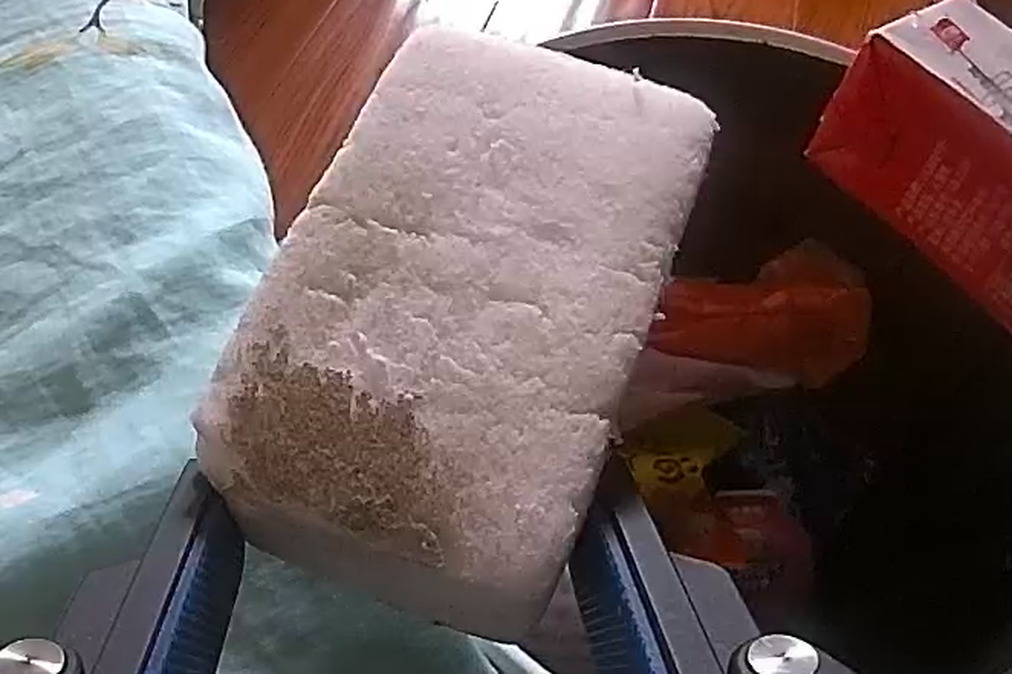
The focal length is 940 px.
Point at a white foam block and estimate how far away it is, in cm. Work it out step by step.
Pixel: (404, 422)
Endpoints: (279, 253), (625, 381)
Span in pixels = √((625 − 279)² + (381 − 253)²) = 369 px
Actual span ≈ 4.4 cm
Distance from the camera = focal length × actual span / span in pixels = 940 × 4.4 / 369 = 11.2 cm
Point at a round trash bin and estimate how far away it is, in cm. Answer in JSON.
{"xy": [989, 552], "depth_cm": 20.3}
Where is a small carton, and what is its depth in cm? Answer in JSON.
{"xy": [956, 132], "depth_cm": 14.2}
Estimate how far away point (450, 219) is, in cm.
11.7
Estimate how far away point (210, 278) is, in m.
0.167
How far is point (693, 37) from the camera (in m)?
0.249
